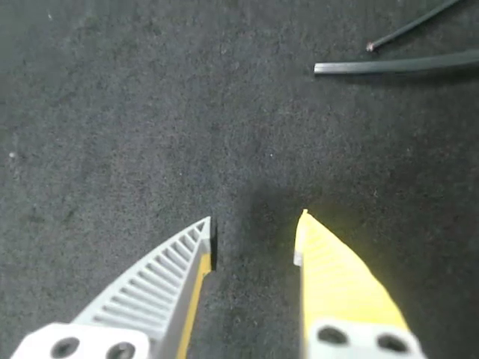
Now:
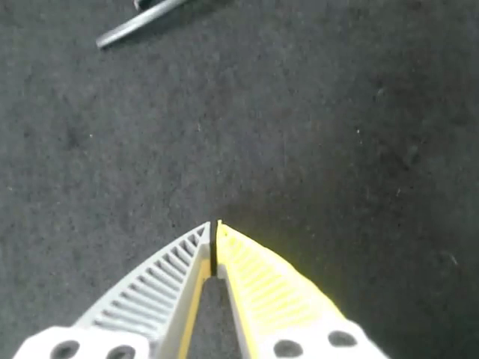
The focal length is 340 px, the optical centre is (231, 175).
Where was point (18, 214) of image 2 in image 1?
[179, 197]
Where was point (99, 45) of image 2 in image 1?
[316, 70]
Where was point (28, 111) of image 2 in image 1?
[222, 106]
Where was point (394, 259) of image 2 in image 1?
out of view
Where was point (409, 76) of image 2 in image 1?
out of view
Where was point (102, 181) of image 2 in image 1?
[266, 200]
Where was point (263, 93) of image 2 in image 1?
[447, 184]
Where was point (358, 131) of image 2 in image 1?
out of view
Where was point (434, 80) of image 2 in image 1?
out of view
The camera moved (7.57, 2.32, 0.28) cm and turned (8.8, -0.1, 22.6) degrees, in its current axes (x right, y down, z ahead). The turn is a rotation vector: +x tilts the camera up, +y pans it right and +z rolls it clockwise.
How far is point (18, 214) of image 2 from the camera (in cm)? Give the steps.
Same point in image 1: (179, 197)
Lens distortion: small
Without the rotation = (179, 197) rotated by (-8.8, 0.1, -22.6) degrees = (201, 268)
Disparity in x = 201 - 18 = 183 px
Pixels from centre = 201 - 231 = -30 px
Depth = (focal length * move right - pixels from centre * move ahead) / disparity = (340 * 7.57 - (-30) * 0.28) / 183 = (2573.8 - (-8.4)) / 183 = 2582.2 / 183 = 14.1 cm
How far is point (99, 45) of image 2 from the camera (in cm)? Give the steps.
Same point in image 1: (316, 70)
Lens distortion: small
Without the rotation = (316, 70) rotated by (-8.8, 0.1, -22.6) degrees = (278, 100)
Disparity in x = 278 - 99 = 179 px
Pixels from centre = 278 - 231 = 47 px
Depth = (focal length * move right - pixels from centre * move ahead) / disparity = (340 * 7.57 - 47 * 0.28) / 179 = (2573.8 - 13.16) / 179 = 2560.64 / 179 = 14.3 cm
